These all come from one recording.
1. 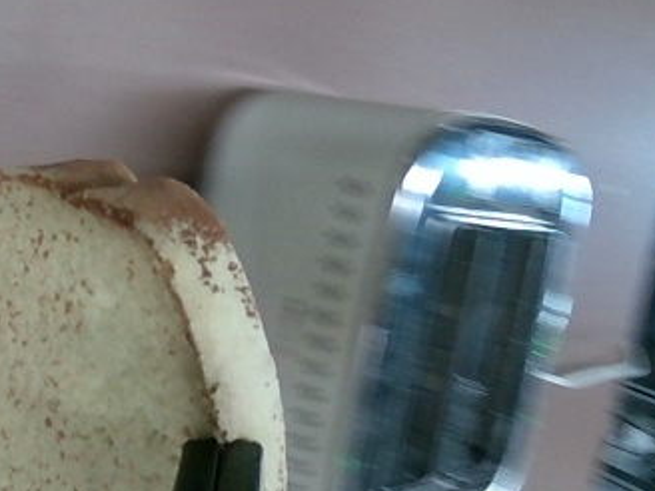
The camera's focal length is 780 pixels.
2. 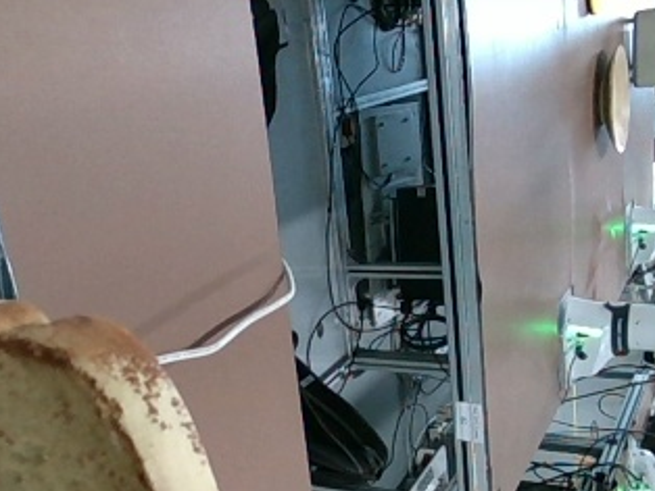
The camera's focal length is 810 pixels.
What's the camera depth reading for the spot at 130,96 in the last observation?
639 mm
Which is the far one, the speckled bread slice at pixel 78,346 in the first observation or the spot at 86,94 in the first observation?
The spot at 86,94 in the first observation
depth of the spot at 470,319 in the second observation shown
1475 mm
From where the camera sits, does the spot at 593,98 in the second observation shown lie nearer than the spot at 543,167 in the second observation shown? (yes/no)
No
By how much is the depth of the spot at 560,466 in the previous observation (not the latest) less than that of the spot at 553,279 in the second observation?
1033 mm
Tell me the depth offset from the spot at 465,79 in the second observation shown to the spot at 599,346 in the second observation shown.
617 mm
